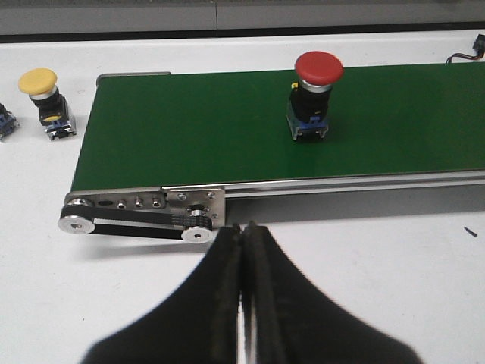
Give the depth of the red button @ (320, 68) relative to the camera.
The depth is 294 millimetres.
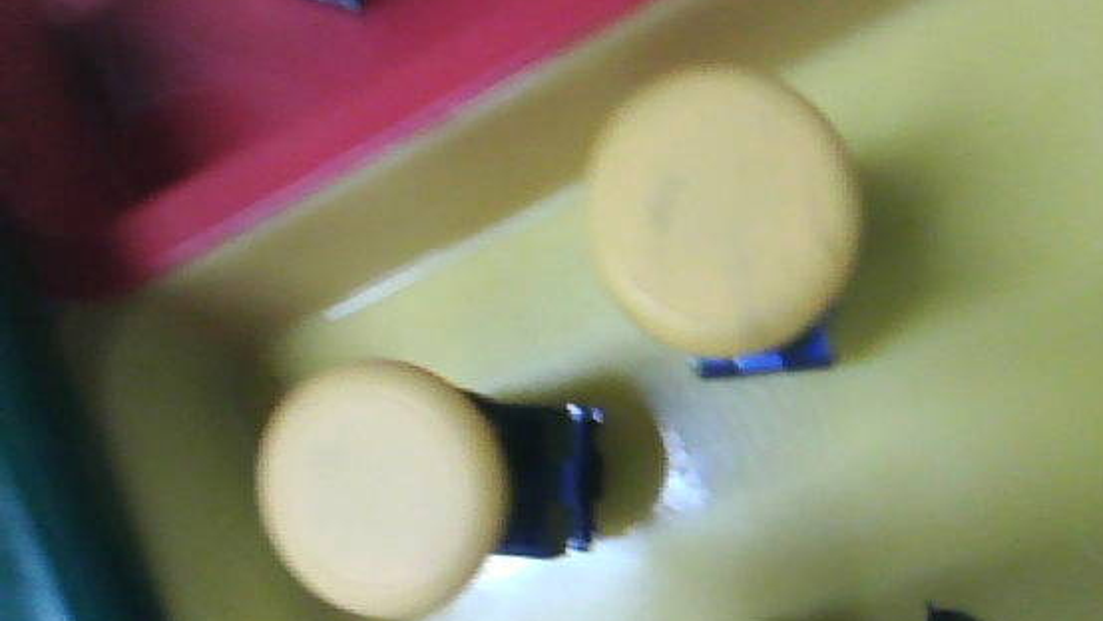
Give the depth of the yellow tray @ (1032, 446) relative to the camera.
The depth is 196 millimetres.
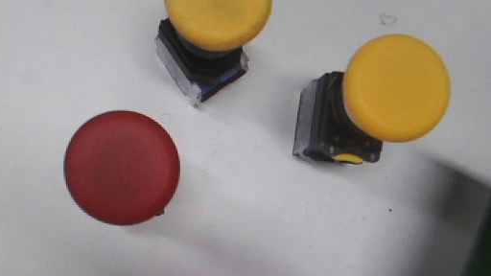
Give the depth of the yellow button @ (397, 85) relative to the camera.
The depth is 167 millimetres.
